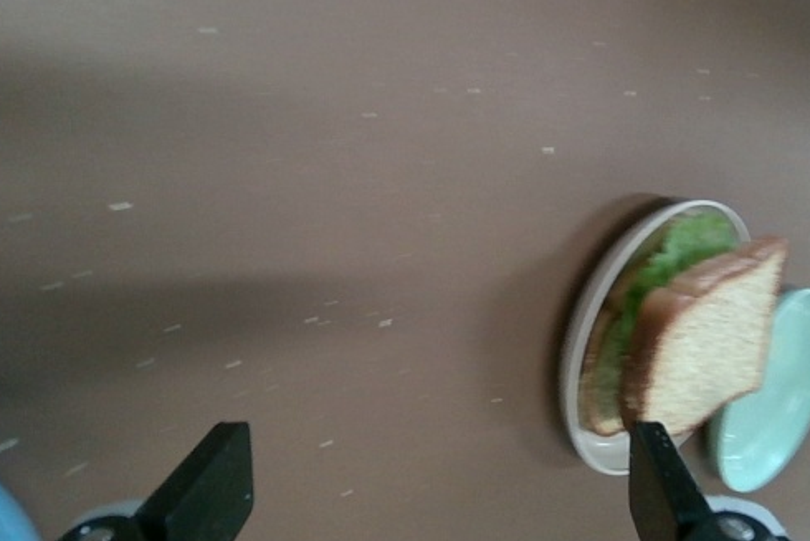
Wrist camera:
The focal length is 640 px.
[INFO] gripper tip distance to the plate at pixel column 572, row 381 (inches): 9.4
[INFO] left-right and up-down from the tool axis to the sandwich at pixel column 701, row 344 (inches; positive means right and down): (5.6, 1.9)
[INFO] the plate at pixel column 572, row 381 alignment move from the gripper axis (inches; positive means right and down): (2.5, 2.8)
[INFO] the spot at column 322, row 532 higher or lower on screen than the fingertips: lower
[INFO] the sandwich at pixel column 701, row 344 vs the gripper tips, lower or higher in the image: higher
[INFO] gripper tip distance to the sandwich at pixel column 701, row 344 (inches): 10.3
